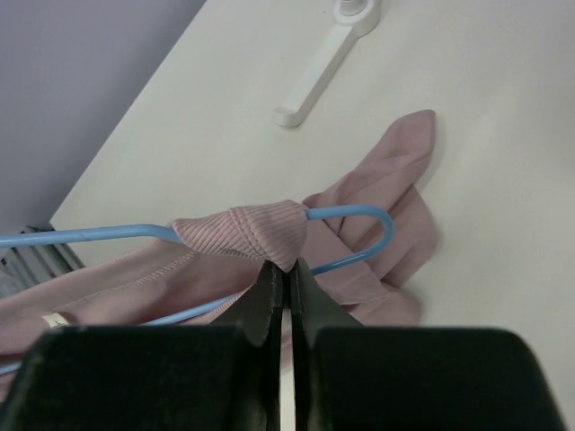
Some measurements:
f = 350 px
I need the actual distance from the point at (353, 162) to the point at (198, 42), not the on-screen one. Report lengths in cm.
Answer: ~40.1 centimeters
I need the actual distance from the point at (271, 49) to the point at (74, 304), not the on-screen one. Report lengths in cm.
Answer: ~47.3 centimeters
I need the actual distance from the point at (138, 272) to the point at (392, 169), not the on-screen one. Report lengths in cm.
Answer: ~27.2 centimeters
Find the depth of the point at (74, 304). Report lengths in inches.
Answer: ~7.3 inches
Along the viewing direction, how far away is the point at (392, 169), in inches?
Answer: ~14.2 inches
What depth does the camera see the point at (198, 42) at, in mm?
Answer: ~620 millimeters
